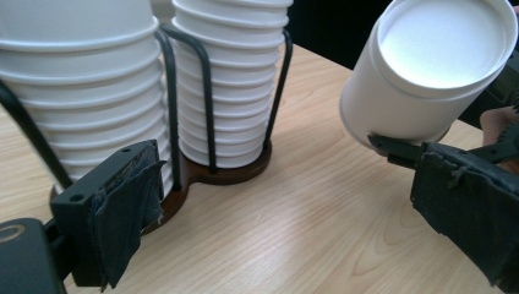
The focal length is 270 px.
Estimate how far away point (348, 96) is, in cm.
20.9
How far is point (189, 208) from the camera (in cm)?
22.5
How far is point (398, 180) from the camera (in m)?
0.283
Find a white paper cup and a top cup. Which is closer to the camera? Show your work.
White paper cup: at (433, 58), depth ≈ 15.1 cm
Top cup: at (54, 26), depth ≈ 11.2 cm
Depths: 11.2 < 15.1
Closer: top cup
